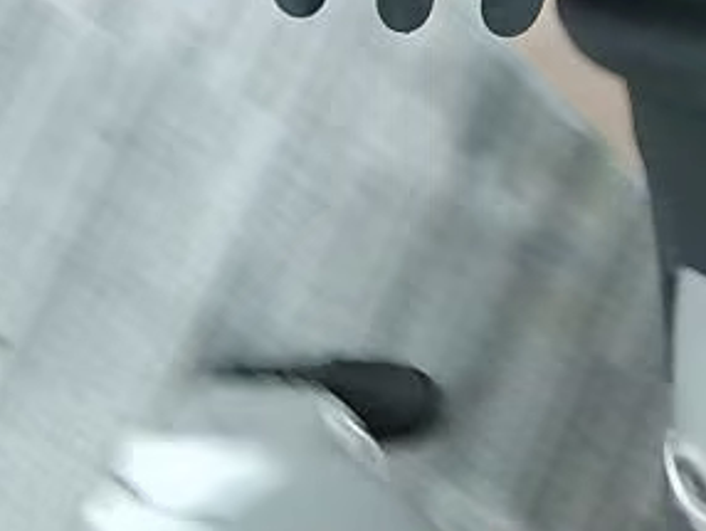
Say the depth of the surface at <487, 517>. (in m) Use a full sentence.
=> From the lens, the surface at <487, 517> is about 0.608 metres away.
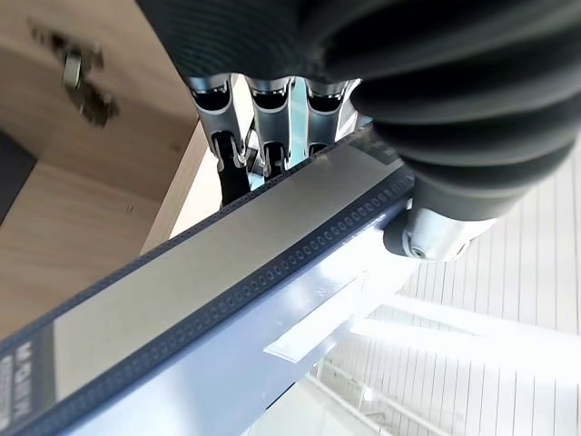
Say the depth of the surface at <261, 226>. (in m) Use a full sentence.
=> From the lens, the surface at <261, 226> is about 0.091 metres away.
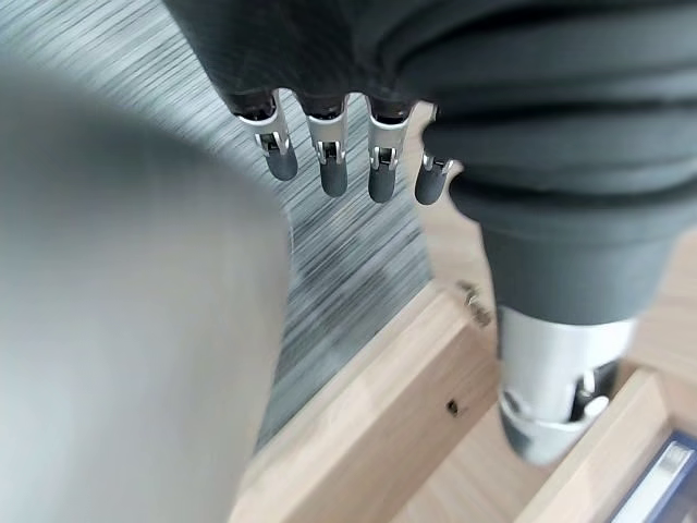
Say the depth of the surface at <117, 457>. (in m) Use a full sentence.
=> From the lens, the surface at <117, 457> is about 0.126 metres away.
